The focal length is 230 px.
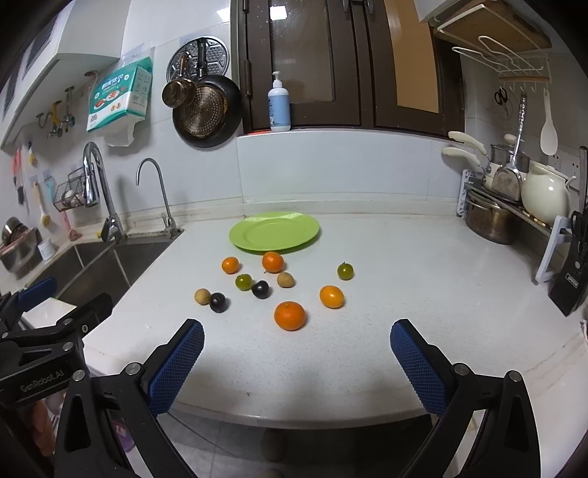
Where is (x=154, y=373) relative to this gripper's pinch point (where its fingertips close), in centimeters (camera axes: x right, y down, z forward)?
(-5.4, 0.8, -6.7)

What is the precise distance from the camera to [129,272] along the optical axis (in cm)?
45.6

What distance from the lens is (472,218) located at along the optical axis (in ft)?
1.71

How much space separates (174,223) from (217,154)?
24.5 centimetres

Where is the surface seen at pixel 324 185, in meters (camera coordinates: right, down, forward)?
(0.079, -0.195, 0.639)

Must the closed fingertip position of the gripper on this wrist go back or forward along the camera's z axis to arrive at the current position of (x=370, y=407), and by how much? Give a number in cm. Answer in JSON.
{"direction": "forward", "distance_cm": 5.9}

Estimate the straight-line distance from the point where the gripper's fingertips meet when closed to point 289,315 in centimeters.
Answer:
15.9

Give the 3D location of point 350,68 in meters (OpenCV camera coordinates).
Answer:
(0.160, -0.554, 0.502)

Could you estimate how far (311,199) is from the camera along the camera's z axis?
2.146ft

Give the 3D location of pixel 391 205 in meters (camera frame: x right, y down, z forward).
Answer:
(0.286, -0.143, 0.639)

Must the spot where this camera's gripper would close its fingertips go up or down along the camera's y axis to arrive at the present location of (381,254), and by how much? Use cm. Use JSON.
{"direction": "up", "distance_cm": 3.2}

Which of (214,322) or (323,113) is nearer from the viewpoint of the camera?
(214,322)

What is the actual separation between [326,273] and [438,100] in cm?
70.7

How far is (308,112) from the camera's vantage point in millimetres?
589

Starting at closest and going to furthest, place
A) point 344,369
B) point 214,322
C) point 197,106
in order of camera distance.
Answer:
point 344,369 < point 214,322 < point 197,106

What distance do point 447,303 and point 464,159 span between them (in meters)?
0.55

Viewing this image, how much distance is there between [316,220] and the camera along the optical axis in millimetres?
567

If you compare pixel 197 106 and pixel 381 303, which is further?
pixel 197 106

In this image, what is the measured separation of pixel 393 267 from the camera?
0.41 meters

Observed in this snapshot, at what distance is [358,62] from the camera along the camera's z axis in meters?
0.49

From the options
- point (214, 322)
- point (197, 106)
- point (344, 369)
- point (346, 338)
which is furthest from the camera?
point (197, 106)

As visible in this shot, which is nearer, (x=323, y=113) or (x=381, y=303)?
(x=381, y=303)

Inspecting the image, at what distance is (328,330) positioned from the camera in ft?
0.96

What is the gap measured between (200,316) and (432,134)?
0.82 metres

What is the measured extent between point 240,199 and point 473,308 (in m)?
0.66

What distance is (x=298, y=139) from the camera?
0.57 meters

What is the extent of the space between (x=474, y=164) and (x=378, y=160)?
36.2 cm
